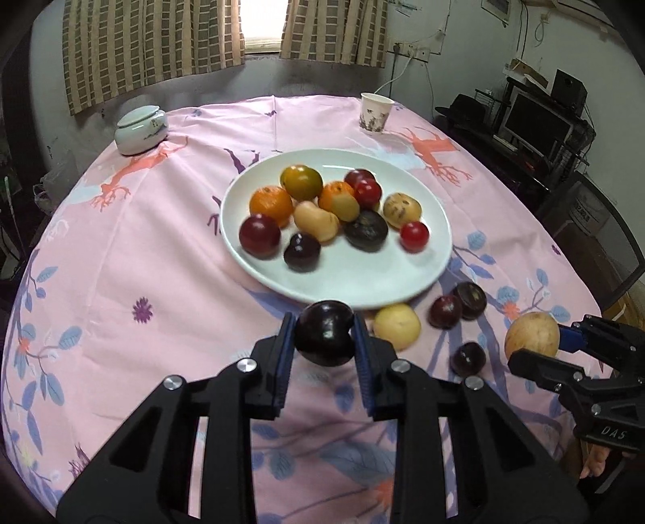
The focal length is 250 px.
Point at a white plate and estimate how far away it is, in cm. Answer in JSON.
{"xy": [350, 275], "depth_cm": 23.5}
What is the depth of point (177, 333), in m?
0.18
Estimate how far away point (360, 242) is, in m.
0.25
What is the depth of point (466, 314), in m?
0.21
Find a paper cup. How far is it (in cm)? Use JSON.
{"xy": [375, 106], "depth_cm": 42.9}
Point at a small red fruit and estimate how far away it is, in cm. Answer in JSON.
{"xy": [415, 235], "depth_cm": 24.5}
